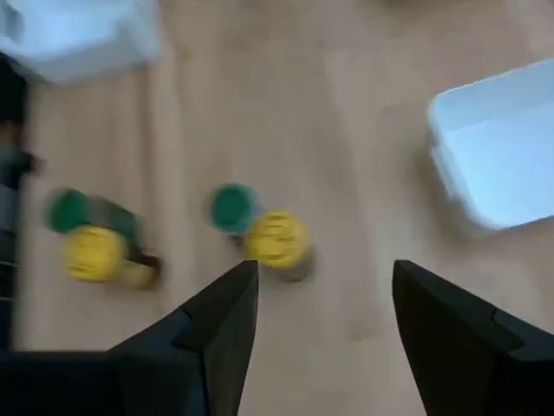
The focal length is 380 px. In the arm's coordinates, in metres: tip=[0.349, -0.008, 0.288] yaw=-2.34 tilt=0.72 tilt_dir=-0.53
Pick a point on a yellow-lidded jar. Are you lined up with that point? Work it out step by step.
Yellow-lidded jar: at (277, 240)
Going straight down, the gripper lands at: (360, 323)
Offset right in the image ≈ -0.060 m
Offset up in the image ≈ 0.060 m
Image right, in the arm's axes = (cos(yaw), sin(yaw)) = (cos(-2.34), sin(-2.34)) = (-0.696, -0.718)
Image up, in the arm's axes = (-sin(yaw), cos(yaw)) = (0.718, -0.696)
Move = offset right * image right + offset up * image up = -0.060 * (-0.696, -0.718) + 0.060 * (0.718, -0.696) = (0.085, 0.001) m
Target = tip + move = (0.349, -0.008) + (0.085, 0.001) = (0.434, -0.007) m
Length of the move = sqrt(0.085^2 + 0.001^2) = 0.085 m
Lined up (within 0.02 m)? 0.085 >= 0.02, so no
